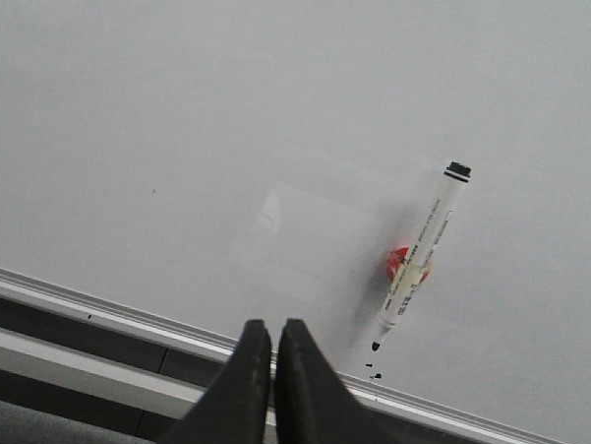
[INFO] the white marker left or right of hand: right
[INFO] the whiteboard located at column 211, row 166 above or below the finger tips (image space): above
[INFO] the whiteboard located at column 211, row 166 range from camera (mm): 307
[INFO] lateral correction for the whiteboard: left
